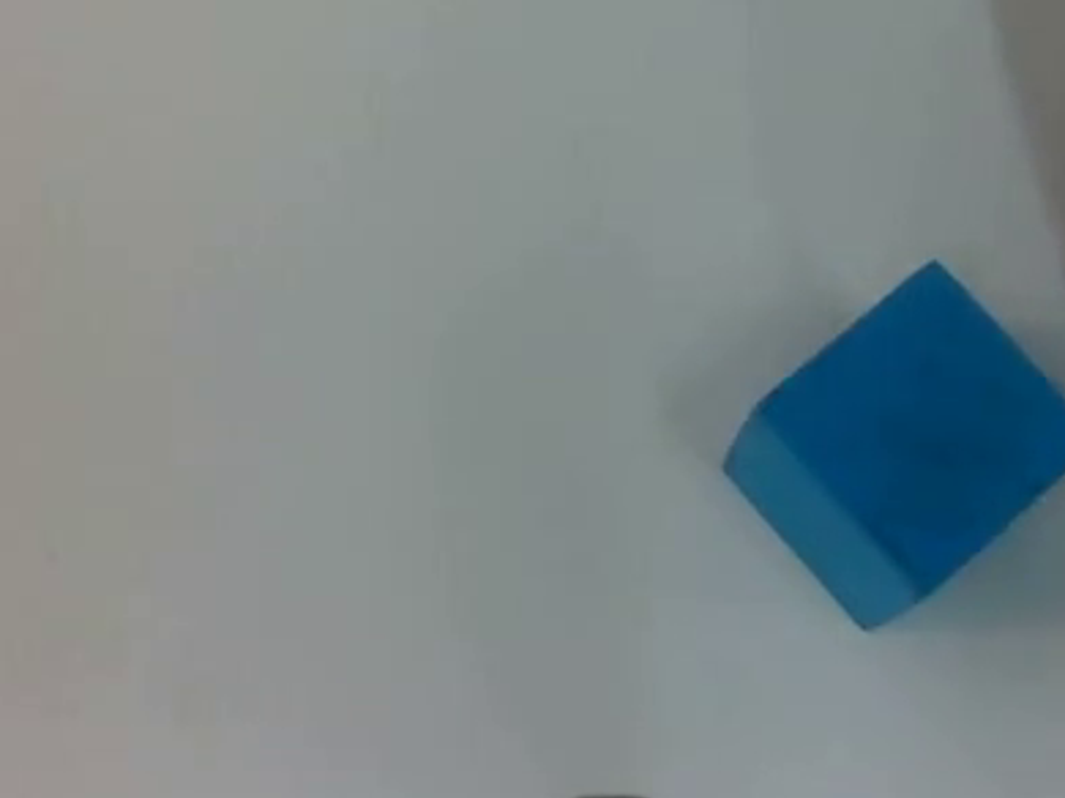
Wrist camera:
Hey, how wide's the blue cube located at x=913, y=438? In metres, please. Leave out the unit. 0.063
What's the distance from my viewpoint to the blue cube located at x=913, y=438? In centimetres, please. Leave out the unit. 31.6
